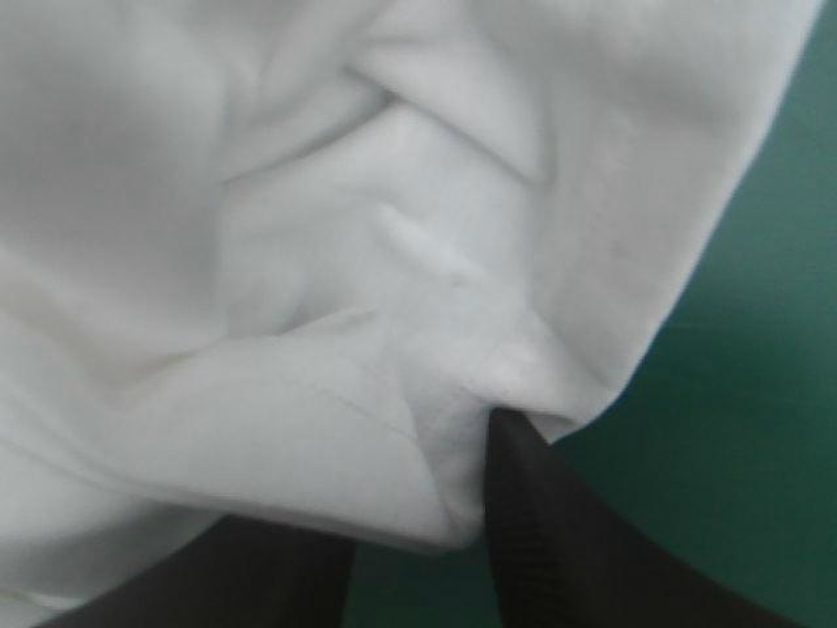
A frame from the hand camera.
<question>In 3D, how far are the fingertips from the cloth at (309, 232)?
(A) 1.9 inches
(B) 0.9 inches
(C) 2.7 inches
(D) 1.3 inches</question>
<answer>(A) 1.9 inches</answer>
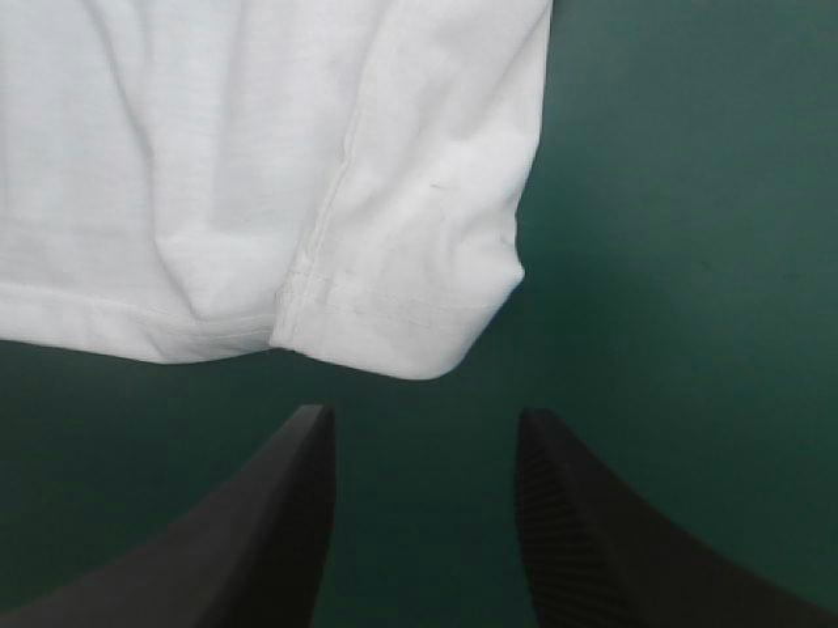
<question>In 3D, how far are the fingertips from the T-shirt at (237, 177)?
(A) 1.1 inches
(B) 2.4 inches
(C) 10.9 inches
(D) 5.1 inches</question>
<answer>(D) 5.1 inches</answer>
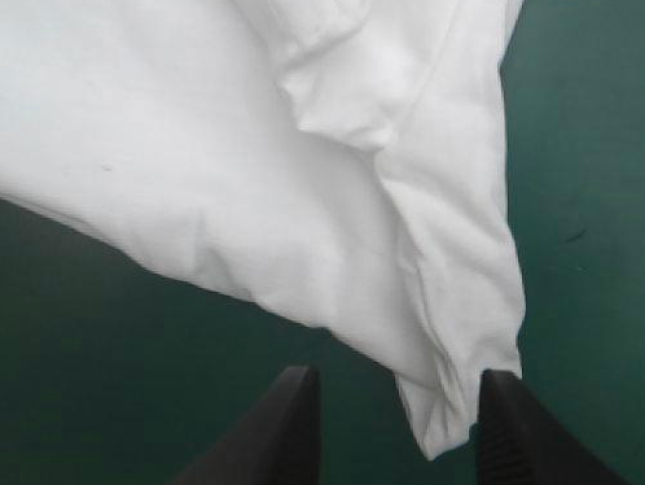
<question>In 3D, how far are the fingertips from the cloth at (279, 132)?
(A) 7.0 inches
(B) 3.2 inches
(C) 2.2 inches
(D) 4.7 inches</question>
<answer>(D) 4.7 inches</answer>
